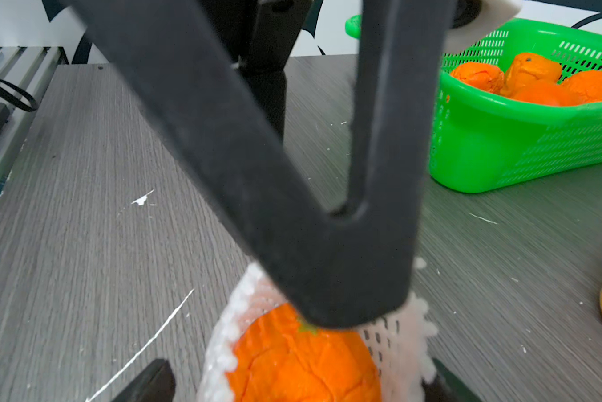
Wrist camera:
Is the green basket @ <501, 141> left or right of the gripper, and by how much?

Maybe 0.154 m to the right.

Given the gripper's current pointing direction, how far ahead of the fingertips is the green basket @ <501, 141>?

Around 0.164 m to go.

Fingertips to the orange @ <305, 385>, what's the distance?

Estimated at 0.005 m.

